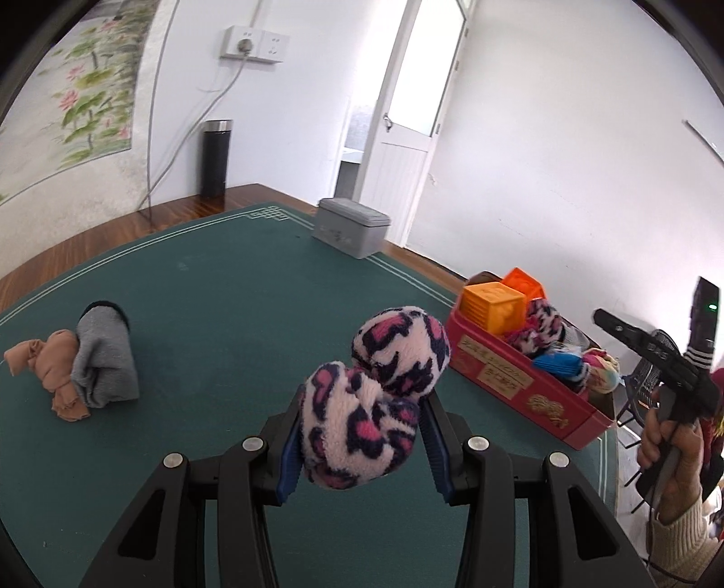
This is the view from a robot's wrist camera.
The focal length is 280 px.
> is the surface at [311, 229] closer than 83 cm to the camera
yes
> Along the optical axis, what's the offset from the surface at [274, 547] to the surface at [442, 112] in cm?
112.3 cm
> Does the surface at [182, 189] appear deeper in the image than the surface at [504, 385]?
yes
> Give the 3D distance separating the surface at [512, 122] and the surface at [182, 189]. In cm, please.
159.1 cm
